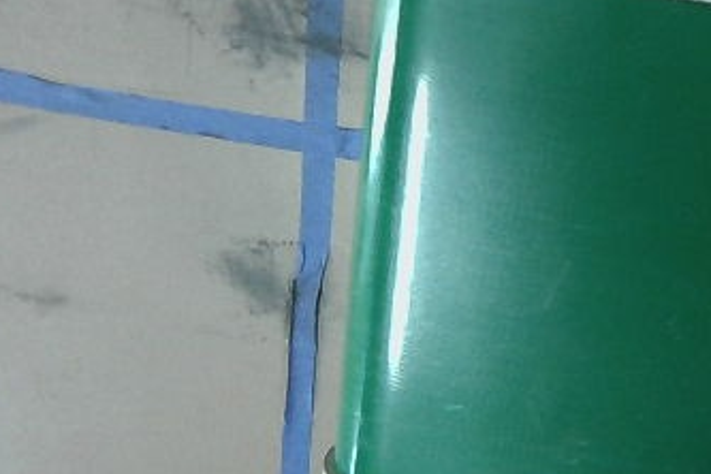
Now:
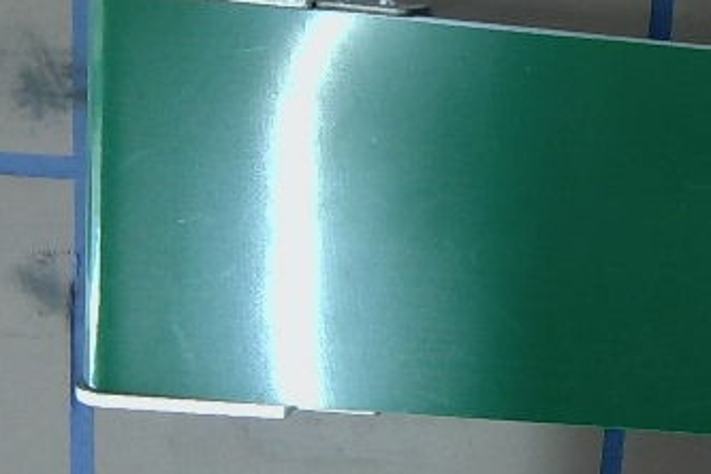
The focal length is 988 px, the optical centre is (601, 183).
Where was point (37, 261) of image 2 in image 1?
[250, 249]
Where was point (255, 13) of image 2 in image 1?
[644, 6]
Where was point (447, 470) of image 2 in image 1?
out of view
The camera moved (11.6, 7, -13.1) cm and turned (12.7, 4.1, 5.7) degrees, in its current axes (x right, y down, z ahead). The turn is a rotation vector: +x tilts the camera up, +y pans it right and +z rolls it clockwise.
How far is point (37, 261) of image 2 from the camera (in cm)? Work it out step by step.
In image 1: (250, 249)
Lens distortion: small
Corrected for the turn = (250, 249) rotated by (-12.7, -4.1, -5.7) degrees = (170, 523)
Disparity in y = 523 - 261 = 262 px
Pixels from centre = 523 - 183 = 340 px
Depth = (focal length · move down - pixels from centre · move ahead) / disparity = (988 · 7 - 340 · (-13.1)) / 262 = (6916 - (-4454)) / 262 = 11370 / 262 = 43.4 cm
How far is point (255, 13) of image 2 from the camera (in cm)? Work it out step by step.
In image 1: (644, 6)
Lens distortion: small
Corrected for the turn = (644, 6) rotated by (-12.7, -4.1, -5.7) degrees = (566, 227)
Disparity in x = 566 - 255 = 311 px
Pixels from centre = 566 - 601 = -35 px
Depth = (focal length · move right - pixels from centre · move ahead) / disparity = (988 · 11.6 - (-35) · (-13.1)) / 311 = (11460.8 - 458.5) / 311 = 11002.3 / 311 = 35.4 cm
